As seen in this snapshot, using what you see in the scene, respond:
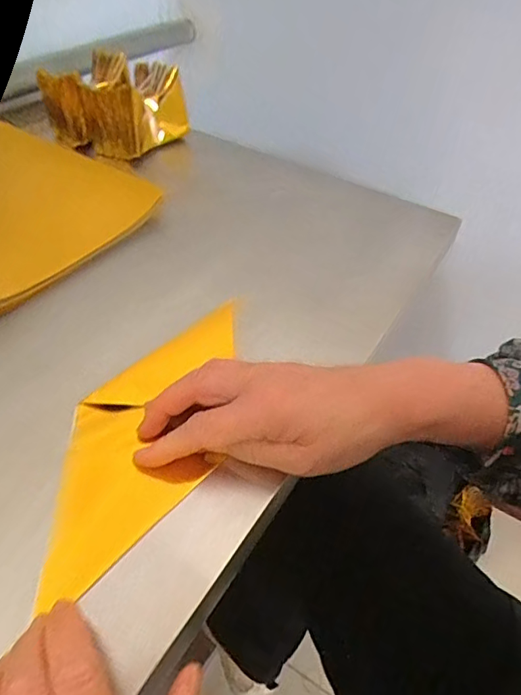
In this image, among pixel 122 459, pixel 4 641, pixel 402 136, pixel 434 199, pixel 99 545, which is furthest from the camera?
pixel 434 199

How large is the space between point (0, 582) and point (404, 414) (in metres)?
0.237

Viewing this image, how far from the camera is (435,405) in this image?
11.43 inches

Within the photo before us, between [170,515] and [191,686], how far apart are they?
0.087 meters

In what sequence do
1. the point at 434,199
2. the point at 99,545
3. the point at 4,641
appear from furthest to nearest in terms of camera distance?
the point at 434,199, the point at 99,545, the point at 4,641

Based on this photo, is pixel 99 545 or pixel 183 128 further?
pixel 183 128

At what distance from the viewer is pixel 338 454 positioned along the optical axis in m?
0.284

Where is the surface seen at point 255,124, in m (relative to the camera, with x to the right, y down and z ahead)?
(-0.009, -0.414, 0.925)

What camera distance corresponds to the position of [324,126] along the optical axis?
823 millimetres

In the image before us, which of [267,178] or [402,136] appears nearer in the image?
[267,178]

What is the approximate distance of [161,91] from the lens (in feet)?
1.873

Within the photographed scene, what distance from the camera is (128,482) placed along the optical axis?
1.001ft

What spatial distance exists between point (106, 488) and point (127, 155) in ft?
1.324

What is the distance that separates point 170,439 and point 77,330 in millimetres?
154

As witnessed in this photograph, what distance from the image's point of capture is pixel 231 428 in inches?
11.36

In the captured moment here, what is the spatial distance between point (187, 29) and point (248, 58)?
13.5cm

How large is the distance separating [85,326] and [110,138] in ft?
0.855

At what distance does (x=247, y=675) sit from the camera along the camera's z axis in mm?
690

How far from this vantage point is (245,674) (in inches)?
27.20

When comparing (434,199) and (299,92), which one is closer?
(299,92)

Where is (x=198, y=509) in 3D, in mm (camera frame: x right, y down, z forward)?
(-36, 96, 294)

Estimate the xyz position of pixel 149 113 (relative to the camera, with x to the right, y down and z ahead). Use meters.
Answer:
(-0.126, -0.266, 0.567)

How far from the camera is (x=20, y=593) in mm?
260
